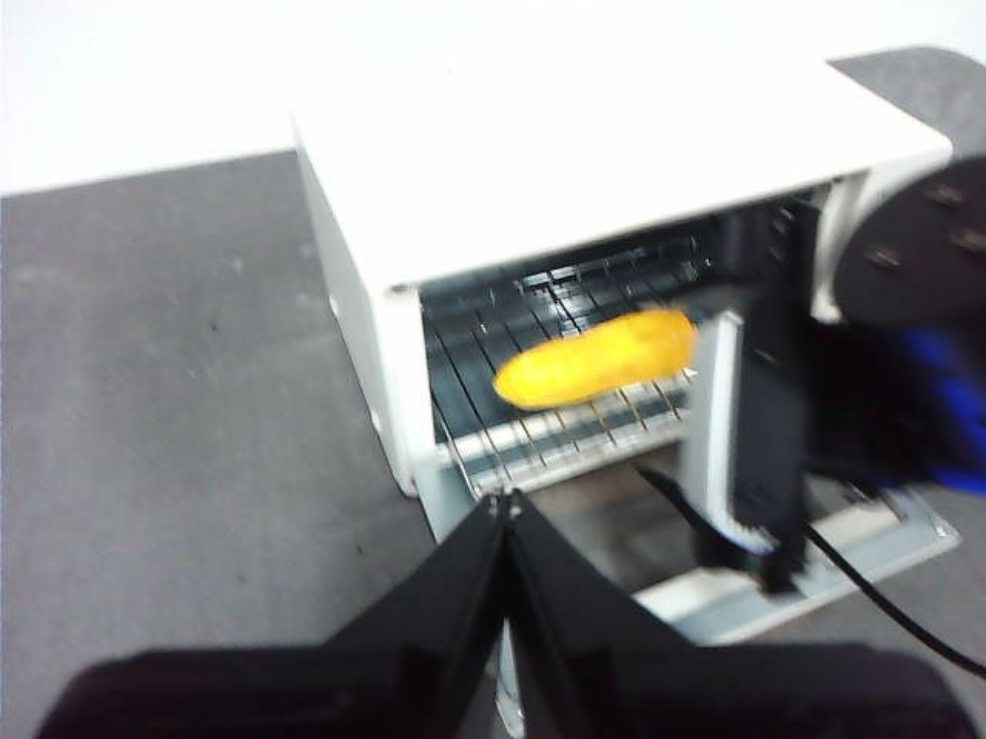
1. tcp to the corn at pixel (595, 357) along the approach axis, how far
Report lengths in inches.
11.5 in.
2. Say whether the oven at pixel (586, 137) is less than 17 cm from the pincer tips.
no
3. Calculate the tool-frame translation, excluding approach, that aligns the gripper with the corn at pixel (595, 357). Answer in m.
You'd move 0.054 m to the right and 0.069 m down.
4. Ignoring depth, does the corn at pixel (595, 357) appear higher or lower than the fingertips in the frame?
In the frame, the corn at pixel (595, 357) appears higher than the fingertips.
